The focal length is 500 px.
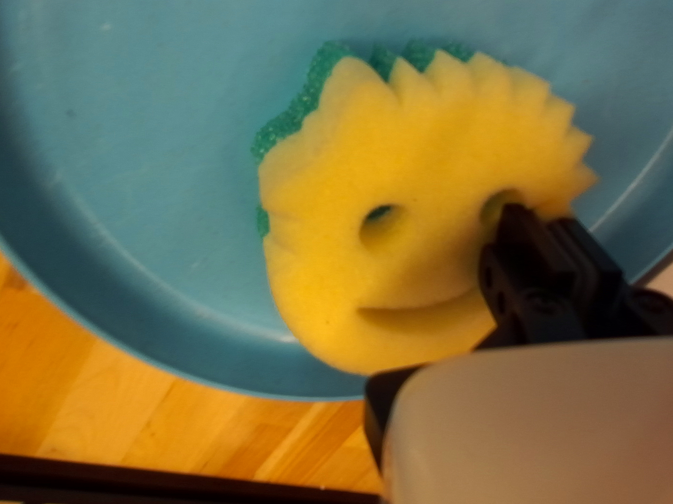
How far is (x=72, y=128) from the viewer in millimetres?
135

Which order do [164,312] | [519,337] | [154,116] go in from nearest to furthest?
[519,337] → [154,116] → [164,312]

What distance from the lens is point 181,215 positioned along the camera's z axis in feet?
0.523

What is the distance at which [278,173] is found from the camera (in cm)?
12.6

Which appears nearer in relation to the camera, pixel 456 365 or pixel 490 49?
pixel 456 365

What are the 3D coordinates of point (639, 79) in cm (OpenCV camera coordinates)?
(10.5, -6.0, 17.2)

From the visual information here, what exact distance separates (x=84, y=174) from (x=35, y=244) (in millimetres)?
24

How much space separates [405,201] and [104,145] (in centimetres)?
8.6

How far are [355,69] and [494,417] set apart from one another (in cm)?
8.5

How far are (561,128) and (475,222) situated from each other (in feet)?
0.112

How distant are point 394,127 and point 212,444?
19.0cm

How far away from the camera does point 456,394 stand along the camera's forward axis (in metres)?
0.072

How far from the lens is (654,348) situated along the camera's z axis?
0.078 metres

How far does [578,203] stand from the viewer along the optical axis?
0.201m

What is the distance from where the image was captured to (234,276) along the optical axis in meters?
0.179

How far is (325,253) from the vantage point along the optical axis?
0.138m

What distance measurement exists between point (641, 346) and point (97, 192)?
14.1cm

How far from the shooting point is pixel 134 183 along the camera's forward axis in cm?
14.9

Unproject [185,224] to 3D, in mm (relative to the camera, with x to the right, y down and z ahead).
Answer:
(-49, -9, 161)

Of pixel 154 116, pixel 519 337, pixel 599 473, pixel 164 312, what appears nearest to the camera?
pixel 599 473

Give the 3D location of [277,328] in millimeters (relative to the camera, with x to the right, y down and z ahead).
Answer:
(-23, 31, 198)

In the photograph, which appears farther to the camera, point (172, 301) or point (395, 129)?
point (172, 301)

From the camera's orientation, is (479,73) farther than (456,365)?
Yes
